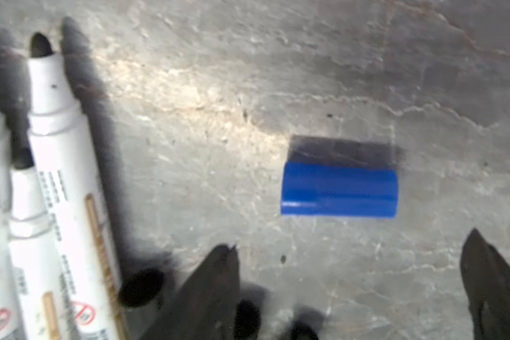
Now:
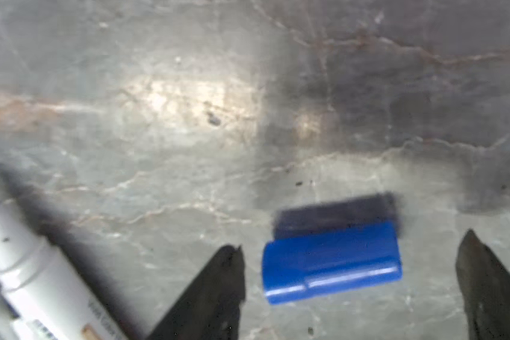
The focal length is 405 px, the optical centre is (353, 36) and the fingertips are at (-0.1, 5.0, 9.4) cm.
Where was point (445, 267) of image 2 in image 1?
[418, 224]
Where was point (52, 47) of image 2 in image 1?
out of view
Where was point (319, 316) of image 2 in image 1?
[297, 245]
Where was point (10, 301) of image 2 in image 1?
[30, 147]
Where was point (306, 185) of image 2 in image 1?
[334, 119]
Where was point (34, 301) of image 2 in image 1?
[58, 151]
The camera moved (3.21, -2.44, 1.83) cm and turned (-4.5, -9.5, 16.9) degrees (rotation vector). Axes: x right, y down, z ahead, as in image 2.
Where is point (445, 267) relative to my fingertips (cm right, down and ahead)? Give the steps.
Same point in image 1: (418, 224)
Lens distortion: small
With the camera's turn undone = (418, 224) rotated by (4.5, 9.5, -16.9) degrees = (535, 158)
Disparity in y = 158 − 267 = -109 px
Pixels from centre = 158 − 36 = 122 px
Depth = (focal length × move down − pixels from centre × move ahead) ÷ disparity = (405 × (-2.44) − 122 × 1.83) ÷ (-109) = (-988.2 − 223.26) ÷ (-109) = -1211.46 ÷ (-109) = 11.1 cm
Right of the camera ≈ 2.5 cm
Down from the camera ≈ 5.9 cm
From the fingertips = (right, down, depth) − fingertips = (2.5, 5.9, 11.1) − (-0.1, 5.0, 9.4) = (2.6, 0.9, 1.7) cm
Between the fingers? maybe
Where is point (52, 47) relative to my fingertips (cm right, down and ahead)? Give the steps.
Same point in image 1: out of view, so can't triangulate
Depth by eye ≈ 9.2 cm
Right of the camera = (x − centre x) × depth ÷ focal length = (52 − 353) × 9.2 ÷ 405 = -6.8 cm
Down from the camera = (y − centre y) × depth ÷ focal length = (47 − 36) × 9.2 ÷ 405 = 0.2 cm
From the fingertips = (right, down, depth) − fingertips = (-6.8, 0.2, 9.2) − (-0.1, 5.0, 9.4) = (-6.7, -4.8, -0.2) cm
Between the fingers? no
